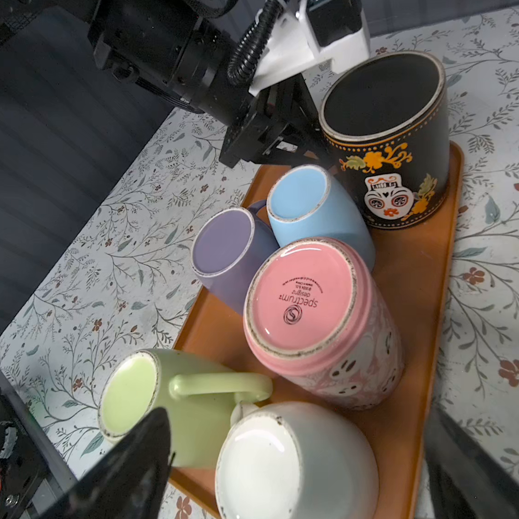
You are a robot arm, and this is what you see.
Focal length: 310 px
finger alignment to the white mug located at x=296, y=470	Right 0.001m, then down 0.073m.
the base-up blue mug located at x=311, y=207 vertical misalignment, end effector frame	Up 0.005m.
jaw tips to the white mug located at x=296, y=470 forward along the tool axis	0.029m.
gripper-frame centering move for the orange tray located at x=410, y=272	Right 0.108m, then down 0.062m.
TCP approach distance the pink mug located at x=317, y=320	0.078m.
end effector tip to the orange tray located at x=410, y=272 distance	0.223m.
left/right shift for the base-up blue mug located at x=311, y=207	Right 0.014m.
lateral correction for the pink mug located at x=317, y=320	Right.
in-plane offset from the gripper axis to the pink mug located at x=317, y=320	Right 0.013m, then down 0.026m.
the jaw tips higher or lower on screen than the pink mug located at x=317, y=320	Lower.
